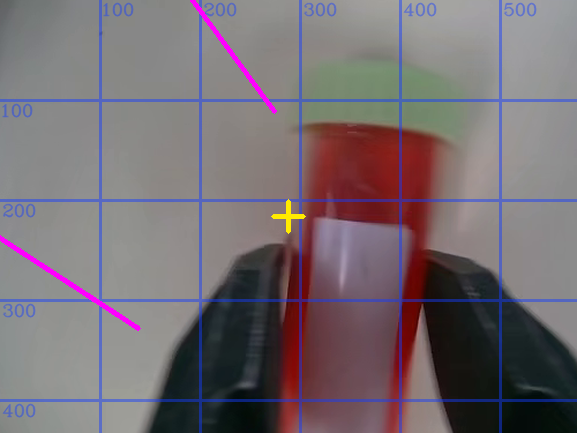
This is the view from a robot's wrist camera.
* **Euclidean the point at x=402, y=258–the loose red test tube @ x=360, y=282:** 0.9 cm
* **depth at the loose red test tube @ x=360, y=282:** 8.7 cm
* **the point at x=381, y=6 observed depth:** 11.0 cm
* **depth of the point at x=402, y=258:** 8.7 cm
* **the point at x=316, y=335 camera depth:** 9.0 cm
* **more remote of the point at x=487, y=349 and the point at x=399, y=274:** the point at x=399, y=274
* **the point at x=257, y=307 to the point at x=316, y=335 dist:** 2.4 cm
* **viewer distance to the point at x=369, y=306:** 8.7 cm
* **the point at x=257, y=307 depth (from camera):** 7.1 cm
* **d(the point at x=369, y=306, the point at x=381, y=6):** 7.3 cm
